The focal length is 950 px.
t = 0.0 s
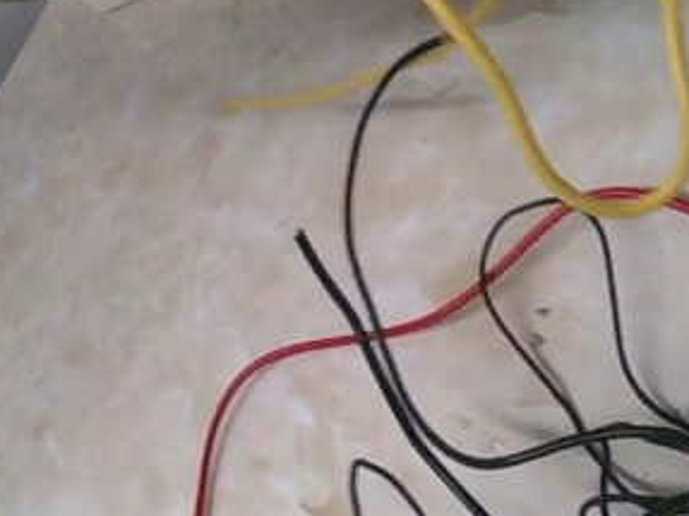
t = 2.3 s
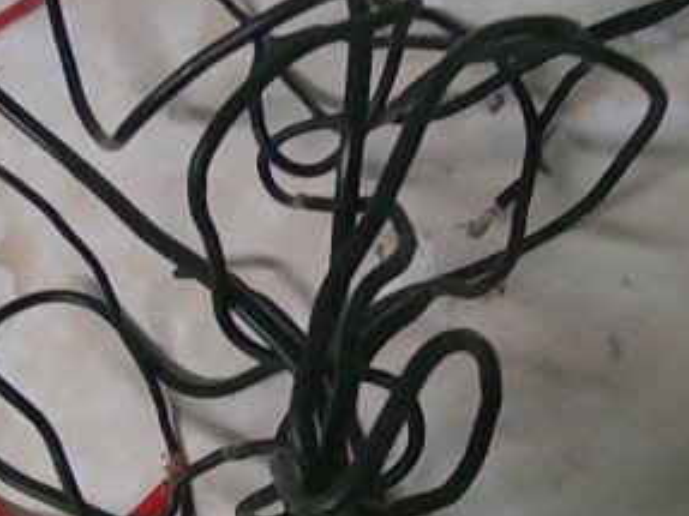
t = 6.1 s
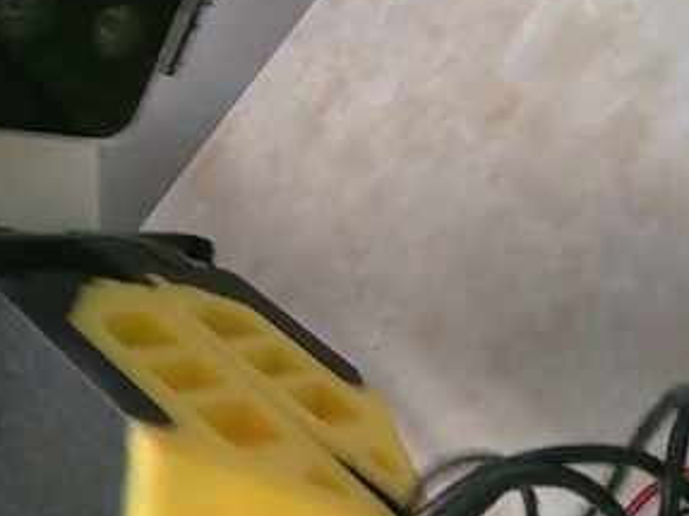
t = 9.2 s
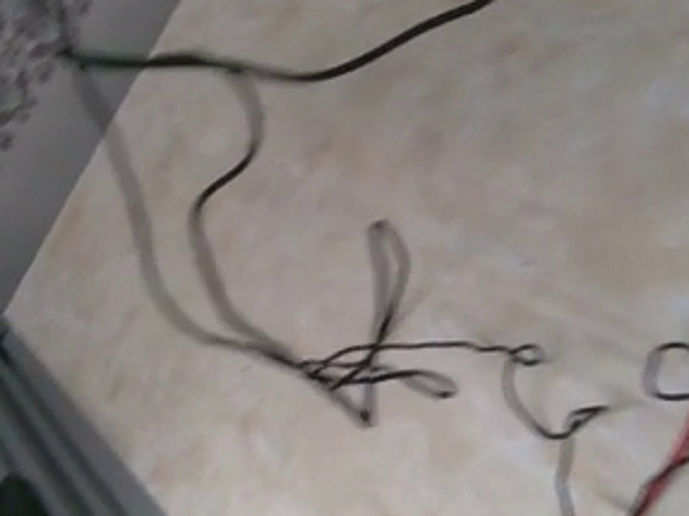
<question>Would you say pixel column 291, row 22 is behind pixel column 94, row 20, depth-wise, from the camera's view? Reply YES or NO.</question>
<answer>NO</answer>
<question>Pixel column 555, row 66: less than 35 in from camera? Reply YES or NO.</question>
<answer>YES</answer>
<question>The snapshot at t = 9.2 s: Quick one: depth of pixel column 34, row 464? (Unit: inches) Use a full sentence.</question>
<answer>The camera depth at pixel column 34, row 464 is 22.2 in.</answer>
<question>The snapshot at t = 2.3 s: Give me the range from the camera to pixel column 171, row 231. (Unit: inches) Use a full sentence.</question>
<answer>Pixel column 171, row 231 sits 6.8 in from the camera.</answer>
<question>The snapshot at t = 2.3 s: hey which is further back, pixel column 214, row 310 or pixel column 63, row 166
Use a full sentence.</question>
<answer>Of pixel column 214, row 310 and pixel column 63, row 166, the more distant from the viewpoint is pixel column 63, row 166.</answer>
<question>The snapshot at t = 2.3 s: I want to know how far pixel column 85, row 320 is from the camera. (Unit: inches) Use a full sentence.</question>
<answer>The distance between the lens and pixel column 85, row 320 is 7.3 in.</answer>
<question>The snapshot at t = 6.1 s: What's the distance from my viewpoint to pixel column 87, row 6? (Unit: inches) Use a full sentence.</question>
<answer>The photo places pixel column 87, row 6 at a depth of 5.8 in.</answer>
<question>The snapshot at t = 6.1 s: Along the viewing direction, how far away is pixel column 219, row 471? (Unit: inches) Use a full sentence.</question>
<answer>In camera coordinates, pixel column 219, row 471 has a depth of 4.6 in.</answer>
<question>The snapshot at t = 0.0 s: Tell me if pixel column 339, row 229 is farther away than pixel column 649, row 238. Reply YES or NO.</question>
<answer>YES</answer>
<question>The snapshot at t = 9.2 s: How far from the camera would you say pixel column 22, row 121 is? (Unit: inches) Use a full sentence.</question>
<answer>From the look of it, pixel column 22, row 121 is 28.7 in from the camera.</answer>
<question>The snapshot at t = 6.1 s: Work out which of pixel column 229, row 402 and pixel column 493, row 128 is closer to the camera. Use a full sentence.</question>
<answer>From the camera's viewpoint, the closer of pixel column 229, row 402 and pixel column 493, row 128 is pixel column 229, row 402.</answer>
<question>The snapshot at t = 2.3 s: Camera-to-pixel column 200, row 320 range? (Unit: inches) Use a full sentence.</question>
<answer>The depth of pixel column 200, row 320 is 6.4 in.</answer>
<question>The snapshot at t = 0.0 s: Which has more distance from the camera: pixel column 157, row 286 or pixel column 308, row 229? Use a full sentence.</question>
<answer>Of pixel column 308, row 229 and pixel column 157, row 286, the one with the larger depth is pixel column 157, row 286.</answer>
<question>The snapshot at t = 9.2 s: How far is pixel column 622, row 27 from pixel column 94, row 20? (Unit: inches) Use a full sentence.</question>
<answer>The distance from pixel column 622, row 27 to pixel column 94, row 20 is 19.2 in.</answer>
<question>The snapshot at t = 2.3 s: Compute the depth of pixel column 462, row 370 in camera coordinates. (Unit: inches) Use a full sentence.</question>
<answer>Measured from the camera, pixel column 462, row 370 is 5.0 in away.</answer>
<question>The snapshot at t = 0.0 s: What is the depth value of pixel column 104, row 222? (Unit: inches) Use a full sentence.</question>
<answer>Pixel column 104, row 222 lies at roughly 19.0 in from the camera.</answer>
